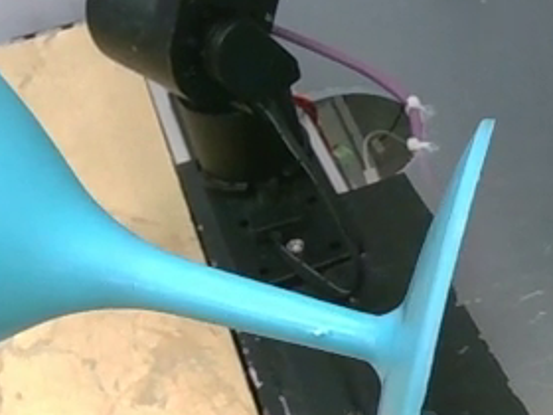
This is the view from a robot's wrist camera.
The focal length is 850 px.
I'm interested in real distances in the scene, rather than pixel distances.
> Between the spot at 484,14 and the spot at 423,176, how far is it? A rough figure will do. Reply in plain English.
Roughly 7 in in a straight line.
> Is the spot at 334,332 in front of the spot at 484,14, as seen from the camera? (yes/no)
Yes
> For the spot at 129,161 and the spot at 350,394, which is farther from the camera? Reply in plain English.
The more distant is the spot at 129,161.
